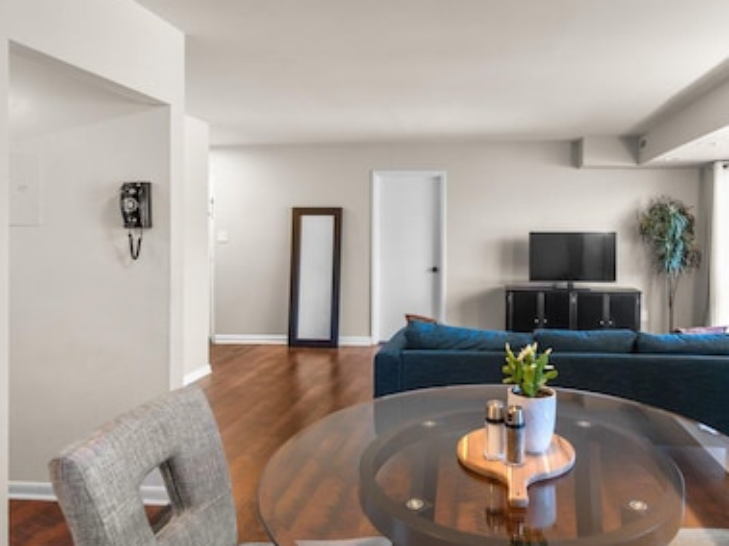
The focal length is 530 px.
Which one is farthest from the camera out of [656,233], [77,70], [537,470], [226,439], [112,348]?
[656,233]

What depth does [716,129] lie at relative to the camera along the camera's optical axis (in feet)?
11.3

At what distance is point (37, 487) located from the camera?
10.0 ft

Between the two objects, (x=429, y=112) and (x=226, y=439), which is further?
(x=429, y=112)

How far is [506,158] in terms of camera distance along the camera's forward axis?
5.89 metres

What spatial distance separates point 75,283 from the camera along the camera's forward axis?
2974mm

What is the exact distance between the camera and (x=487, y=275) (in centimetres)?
599

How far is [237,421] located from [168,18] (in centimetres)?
261

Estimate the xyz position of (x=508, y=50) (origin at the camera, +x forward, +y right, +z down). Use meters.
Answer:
(2.91, 0.84, -1.28)

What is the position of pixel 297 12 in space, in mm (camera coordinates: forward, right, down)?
(2578, -304, -1255)

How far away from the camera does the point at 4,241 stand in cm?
197

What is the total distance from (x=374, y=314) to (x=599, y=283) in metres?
2.58

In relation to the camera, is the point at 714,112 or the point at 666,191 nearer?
the point at 714,112

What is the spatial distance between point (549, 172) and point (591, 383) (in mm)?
3685

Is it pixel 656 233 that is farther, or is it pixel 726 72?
pixel 656 233

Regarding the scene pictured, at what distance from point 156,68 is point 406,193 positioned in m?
3.79

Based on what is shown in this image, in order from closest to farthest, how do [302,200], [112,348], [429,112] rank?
[112,348]
[429,112]
[302,200]

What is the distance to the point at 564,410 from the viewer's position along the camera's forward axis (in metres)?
1.85

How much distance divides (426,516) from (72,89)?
250 centimetres

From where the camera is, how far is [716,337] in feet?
8.77

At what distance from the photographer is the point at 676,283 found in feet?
18.1

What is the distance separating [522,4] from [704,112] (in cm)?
222

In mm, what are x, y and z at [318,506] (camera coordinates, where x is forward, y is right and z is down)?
(1290, -93, 533)
